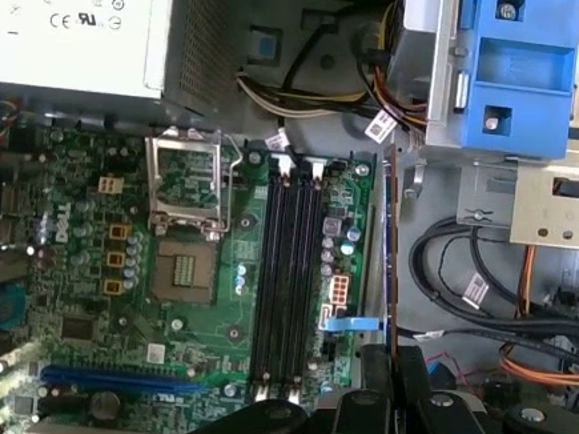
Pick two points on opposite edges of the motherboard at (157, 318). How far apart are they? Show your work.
Real size ≈ 22.5 cm
Opposite edges: (26, 307), (357, 336)
Apparent size = √((357 - 26)² + (336 - 307)²) = 332 px
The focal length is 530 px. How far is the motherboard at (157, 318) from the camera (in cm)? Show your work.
Depth = focal length · real size / apparent size = 530 · 22.5 / 332 = 35.9 cm
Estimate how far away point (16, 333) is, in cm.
35.3
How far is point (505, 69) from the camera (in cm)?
20.4
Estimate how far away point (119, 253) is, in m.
0.345
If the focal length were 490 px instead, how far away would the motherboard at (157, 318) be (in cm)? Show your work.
Depth = focal length · real size / apparent size = 490 · 22.5 / 332 = 33.2 cm
